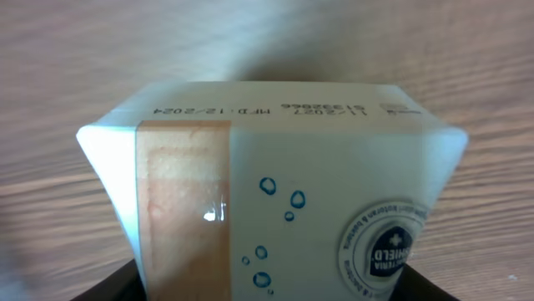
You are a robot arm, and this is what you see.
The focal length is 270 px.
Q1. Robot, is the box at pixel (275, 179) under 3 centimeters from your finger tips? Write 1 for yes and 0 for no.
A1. 0

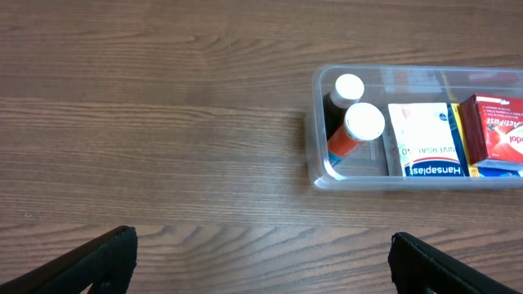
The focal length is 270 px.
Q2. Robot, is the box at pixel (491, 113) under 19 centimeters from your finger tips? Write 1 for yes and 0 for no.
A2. 0

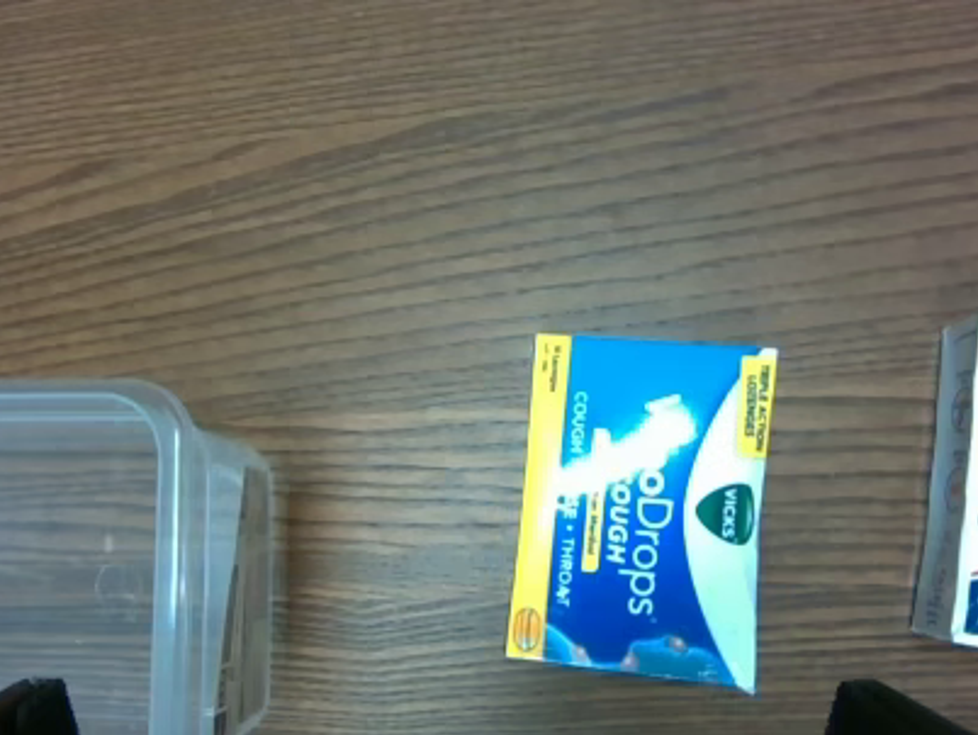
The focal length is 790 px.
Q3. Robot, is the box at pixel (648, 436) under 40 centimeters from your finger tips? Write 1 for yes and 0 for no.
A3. 1

